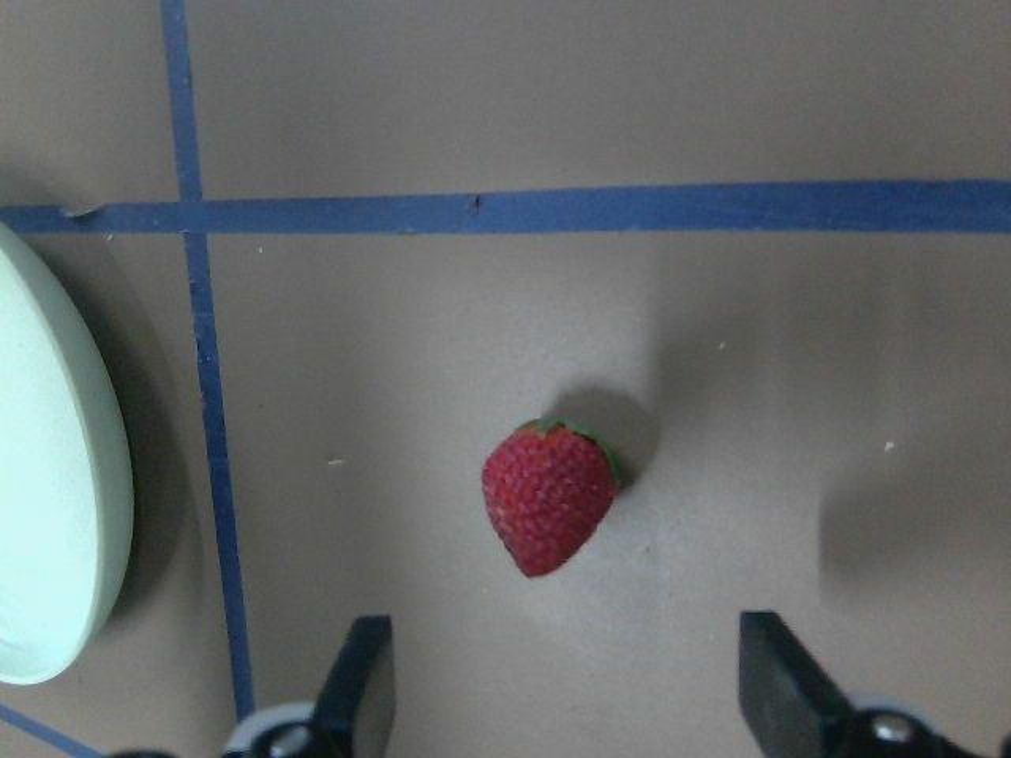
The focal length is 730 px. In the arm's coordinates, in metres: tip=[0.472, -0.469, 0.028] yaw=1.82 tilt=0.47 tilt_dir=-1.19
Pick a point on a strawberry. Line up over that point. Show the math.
Strawberry: pixel (548, 480)
Spot straight below the gripper: (612, 585)
Error right in the image ≈ -0.007 m
Error up in the image ≈ 0.034 m
Image right, in the arm's axes = (cos(yaw), sin(yaw)) = (cos(1.82), sin(1.82)) = (-0.247, 0.969)
Image up, in the arm's axes = (-sin(yaw), cos(yaw)) = (-0.969, -0.247)
Move = error right × image right + error up × image up = -0.007 × (-0.247, 0.969) + 0.034 × (-0.969, -0.247) = (-0.031, -0.015) m
Goal = tip + move = (0.472, -0.469) + (-0.031, -0.015) = (0.441, -0.484) m
Distance to move = √((-0.031)² + (-0.015)²) = 0.034 m
Lined up already (within 0.02 m)? 0.034 ≥ 0.02, so no
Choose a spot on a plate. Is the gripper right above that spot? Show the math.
Plate: pixel (65, 454)
Spot straight below the gripper: (612, 585)
Error right in the image ≈ -0.204 m
Error up in the image ≈ 0.018 m
Image right, in the arm's axes = (cos(yaw), sin(yaw)) = (cos(1.82), sin(1.82)) = (-0.247, 0.969)
Image up, in the arm's axes = (-sin(yaw), cos(yaw)) = (-0.969, -0.247)
Move = error right × image right + error up × image up = -0.204 × (-0.247, 0.969) + 0.018 × (-0.969, -0.247) = (0.033, -0.202) m
Goal = tip + move = (0.472, -0.469) + (0.033, -0.202) = (0.505, -0.671) m
Distance to move = √(0.033² + (-0.202)²) = 0.205 m
Lined up (within 0.02 m)? 0.205 ≥ 0.02, so no
